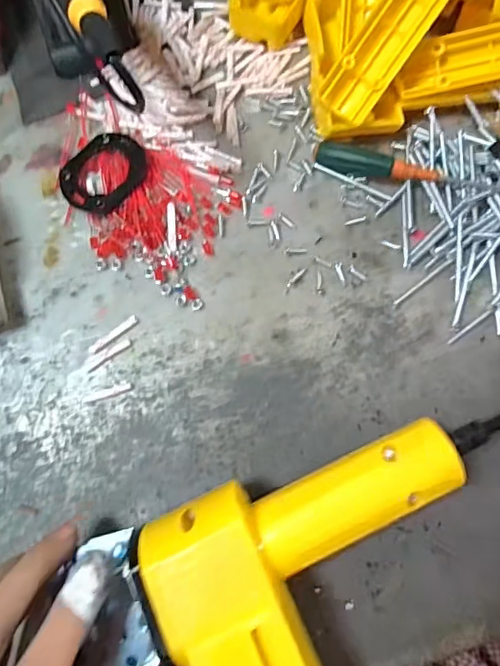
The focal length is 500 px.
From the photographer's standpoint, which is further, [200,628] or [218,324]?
[218,324]

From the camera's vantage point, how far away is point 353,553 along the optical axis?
0.893 feet

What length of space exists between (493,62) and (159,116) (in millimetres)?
218

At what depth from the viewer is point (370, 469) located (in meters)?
0.24

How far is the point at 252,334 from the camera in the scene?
0.30 m

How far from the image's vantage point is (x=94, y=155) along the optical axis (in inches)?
12.47

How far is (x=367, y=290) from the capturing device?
30.0 cm

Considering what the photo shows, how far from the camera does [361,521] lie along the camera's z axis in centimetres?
23.7

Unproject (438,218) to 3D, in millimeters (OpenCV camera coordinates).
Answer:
(116, -72, 301)

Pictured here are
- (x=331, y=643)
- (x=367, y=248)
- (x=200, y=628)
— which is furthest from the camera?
(x=367, y=248)

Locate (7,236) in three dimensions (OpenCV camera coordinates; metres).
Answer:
(-0.156, -0.064, 0.313)

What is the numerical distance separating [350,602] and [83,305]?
215 mm

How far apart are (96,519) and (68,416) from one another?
5.6 centimetres

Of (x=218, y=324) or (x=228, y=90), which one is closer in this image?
(x=218, y=324)

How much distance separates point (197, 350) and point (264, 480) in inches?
3.12

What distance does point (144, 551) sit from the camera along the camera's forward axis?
9.08 inches

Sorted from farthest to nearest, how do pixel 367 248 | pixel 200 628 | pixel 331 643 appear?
1. pixel 367 248
2. pixel 331 643
3. pixel 200 628

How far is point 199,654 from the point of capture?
0.22 meters

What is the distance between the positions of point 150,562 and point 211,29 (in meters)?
0.34

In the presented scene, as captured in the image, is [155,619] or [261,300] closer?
[155,619]

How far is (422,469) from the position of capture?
0.782 feet

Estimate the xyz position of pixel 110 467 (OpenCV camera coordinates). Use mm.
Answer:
(-76, 70, 284)

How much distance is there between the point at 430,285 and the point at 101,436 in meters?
0.21
